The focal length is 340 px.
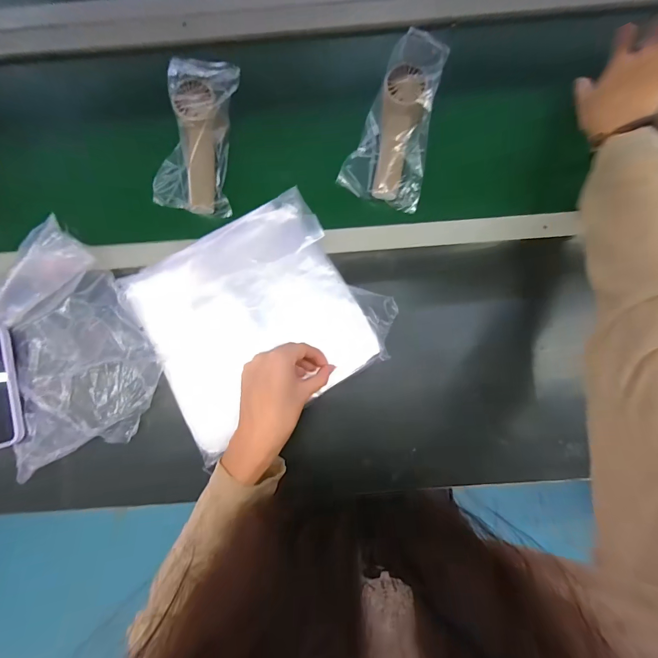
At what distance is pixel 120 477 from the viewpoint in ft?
1.536

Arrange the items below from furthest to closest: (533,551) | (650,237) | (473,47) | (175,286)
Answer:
(473,47)
(175,286)
(650,237)
(533,551)

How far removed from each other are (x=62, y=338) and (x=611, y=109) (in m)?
0.716

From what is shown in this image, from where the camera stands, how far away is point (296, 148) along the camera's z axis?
0.512 m

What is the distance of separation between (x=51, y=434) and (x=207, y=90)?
18.49 inches

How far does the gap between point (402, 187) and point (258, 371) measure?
30.2 cm

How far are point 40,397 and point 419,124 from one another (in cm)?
58.9

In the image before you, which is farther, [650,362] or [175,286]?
[175,286]

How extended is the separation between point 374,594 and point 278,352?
0.685 feet

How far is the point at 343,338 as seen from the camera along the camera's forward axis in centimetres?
44.0

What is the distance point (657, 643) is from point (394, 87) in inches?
20.59

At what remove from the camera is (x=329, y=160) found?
20.69 inches

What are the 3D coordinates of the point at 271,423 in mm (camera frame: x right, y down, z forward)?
(-54, 89, 325)

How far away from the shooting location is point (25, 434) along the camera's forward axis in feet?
1.418

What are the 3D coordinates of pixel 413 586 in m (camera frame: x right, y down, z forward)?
(0.063, 0.191, 0.255)

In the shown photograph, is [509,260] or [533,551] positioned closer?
[533,551]

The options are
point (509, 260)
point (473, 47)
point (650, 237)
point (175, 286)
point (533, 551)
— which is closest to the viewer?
point (533, 551)

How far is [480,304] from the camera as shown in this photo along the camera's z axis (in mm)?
488

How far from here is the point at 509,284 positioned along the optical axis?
18.47 inches

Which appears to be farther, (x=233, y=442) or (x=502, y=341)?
(x=502, y=341)

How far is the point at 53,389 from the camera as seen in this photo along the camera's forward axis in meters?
0.435

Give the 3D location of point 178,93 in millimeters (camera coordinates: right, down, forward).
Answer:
(-186, -290, 426)

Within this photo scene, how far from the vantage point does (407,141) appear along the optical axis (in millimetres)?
439
